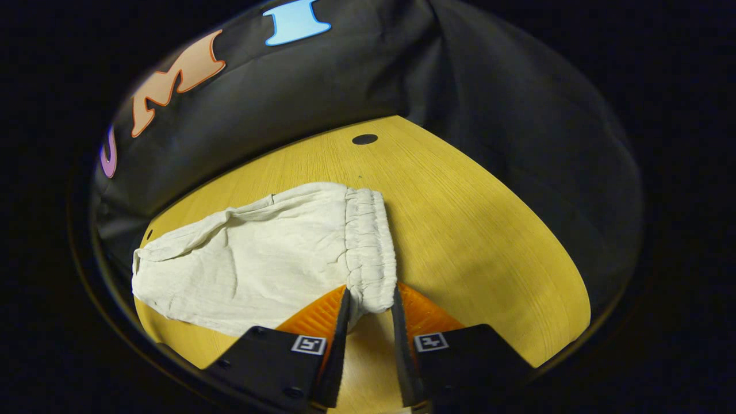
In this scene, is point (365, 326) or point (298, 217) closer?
point (365, 326)

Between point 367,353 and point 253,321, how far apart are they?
10.2 centimetres

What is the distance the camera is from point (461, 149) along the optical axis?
526mm

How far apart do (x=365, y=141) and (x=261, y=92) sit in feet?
0.922

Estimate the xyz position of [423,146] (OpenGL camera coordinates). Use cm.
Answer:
(9.9, 13.3, -29.2)

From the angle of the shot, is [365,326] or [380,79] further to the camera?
[380,79]

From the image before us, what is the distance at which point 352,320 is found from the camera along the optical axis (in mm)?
114

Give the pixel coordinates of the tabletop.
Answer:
(365, 138)

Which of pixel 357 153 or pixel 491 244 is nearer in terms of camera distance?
pixel 491 244

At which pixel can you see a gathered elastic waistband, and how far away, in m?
(368, 229), 0.160 m

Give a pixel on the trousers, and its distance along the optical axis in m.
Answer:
(259, 253), 0.172 m

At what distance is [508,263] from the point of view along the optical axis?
0.132 metres

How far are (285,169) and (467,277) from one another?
0.337 metres

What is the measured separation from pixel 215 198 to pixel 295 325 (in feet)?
1.278

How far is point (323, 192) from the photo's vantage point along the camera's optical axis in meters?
0.200

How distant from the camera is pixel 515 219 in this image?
0.162 meters

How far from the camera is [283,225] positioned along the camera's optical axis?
19.2 cm

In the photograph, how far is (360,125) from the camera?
1.353 feet

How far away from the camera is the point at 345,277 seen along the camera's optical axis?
13.6 cm

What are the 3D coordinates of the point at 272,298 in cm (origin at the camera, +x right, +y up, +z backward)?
(-8.3, -8.5, -13.3)
